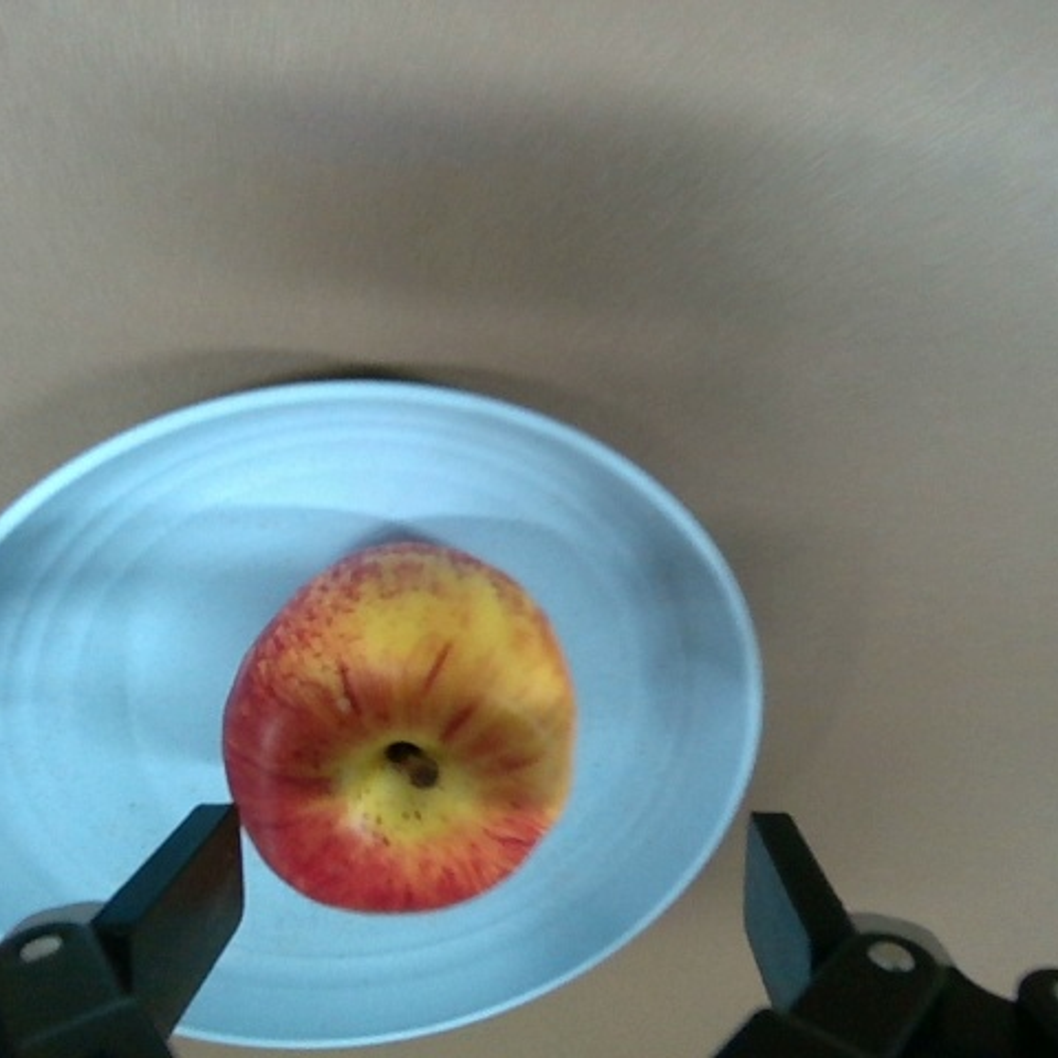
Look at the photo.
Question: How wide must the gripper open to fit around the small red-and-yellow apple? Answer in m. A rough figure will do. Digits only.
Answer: 0.07

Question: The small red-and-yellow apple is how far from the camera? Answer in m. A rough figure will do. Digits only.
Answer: 0.16

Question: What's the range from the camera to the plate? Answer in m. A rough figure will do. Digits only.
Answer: 0.19

